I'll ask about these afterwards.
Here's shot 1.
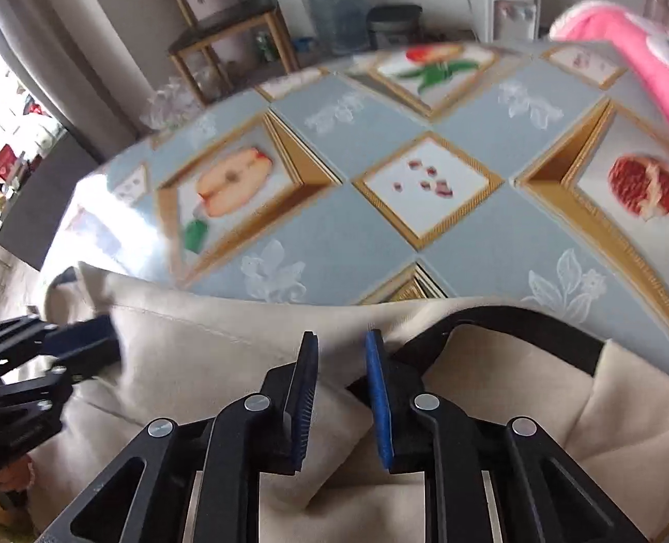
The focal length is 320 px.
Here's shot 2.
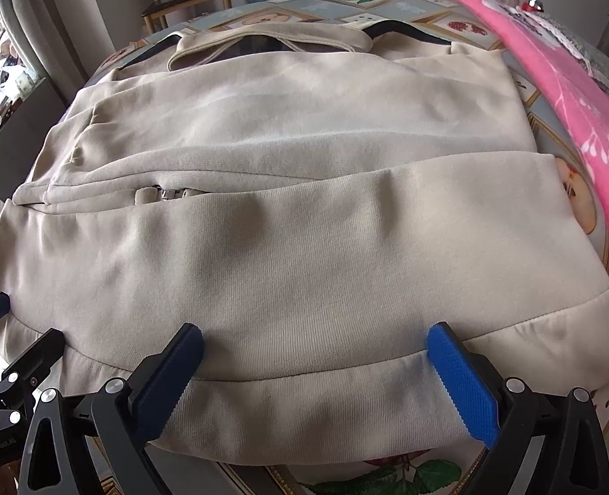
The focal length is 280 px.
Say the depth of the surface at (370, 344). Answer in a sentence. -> In this image, the depth of the surface at (370, 344) is roughly 0.104m.
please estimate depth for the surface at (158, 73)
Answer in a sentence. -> The surface at (158, 73) appears at a camera distance of 0.212m.
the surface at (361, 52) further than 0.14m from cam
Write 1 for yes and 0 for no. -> 1
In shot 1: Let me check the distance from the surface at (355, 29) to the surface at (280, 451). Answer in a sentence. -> The surface at (280, 451) lies at a distance from the surface at (355, 29) of about 1.610m.
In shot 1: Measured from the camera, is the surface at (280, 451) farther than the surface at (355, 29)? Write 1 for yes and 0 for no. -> 0
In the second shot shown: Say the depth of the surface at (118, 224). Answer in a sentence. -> The camera is separated from the surface at (118, 224) by 0.133m.
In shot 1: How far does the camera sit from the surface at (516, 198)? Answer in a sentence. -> The surface at (516, 198) has a depth from the camera of 0.156m.
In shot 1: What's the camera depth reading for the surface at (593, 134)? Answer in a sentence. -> From where the picture was taken, the surface at (593, 134) is about 0.150m away.
